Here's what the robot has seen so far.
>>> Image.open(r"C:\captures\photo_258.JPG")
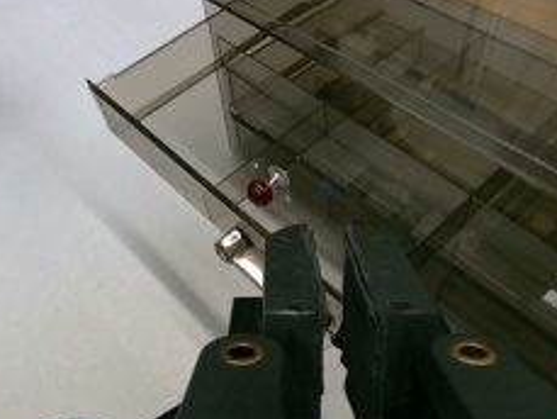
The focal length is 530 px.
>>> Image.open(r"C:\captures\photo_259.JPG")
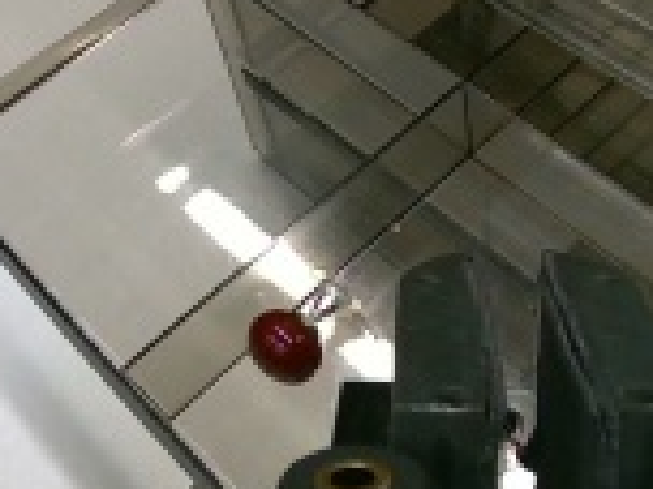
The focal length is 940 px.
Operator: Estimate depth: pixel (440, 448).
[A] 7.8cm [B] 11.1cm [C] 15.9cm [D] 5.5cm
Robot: [A] 7.8cm
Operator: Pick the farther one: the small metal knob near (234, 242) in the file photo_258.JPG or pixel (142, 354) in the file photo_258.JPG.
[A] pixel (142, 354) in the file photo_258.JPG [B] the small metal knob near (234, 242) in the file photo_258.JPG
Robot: [A] pixel (142, 354) in the file photo_258.JPG
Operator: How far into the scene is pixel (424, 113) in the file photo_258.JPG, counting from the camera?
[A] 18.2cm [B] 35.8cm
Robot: [A] 18.2cm
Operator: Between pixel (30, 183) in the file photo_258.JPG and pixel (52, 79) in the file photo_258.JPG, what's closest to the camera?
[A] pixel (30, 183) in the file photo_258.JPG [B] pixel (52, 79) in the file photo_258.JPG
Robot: [A] pixel (30, 183) in the file photo_258.JPG
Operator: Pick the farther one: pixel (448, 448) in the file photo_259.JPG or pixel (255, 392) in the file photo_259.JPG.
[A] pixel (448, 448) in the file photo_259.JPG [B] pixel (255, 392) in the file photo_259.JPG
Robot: [B] pixel (255, 392) in the file photo_259.JPG
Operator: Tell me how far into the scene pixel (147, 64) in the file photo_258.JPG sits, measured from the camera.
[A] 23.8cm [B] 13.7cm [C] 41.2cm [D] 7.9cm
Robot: [A] 23.8cm
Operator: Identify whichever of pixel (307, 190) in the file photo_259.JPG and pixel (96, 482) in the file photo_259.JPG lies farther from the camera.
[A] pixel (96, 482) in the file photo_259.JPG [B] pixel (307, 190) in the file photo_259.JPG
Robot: [B] pixel (307, 190) in the file photo_259.JPG
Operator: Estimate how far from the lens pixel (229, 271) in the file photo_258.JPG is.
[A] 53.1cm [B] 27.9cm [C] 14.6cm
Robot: [B] 27.9cm
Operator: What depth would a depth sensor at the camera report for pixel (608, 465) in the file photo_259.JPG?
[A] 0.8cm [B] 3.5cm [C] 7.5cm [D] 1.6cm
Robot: [C] 7.5cm
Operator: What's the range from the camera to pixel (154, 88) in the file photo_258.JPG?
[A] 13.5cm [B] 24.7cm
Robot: [B] 24.7cm
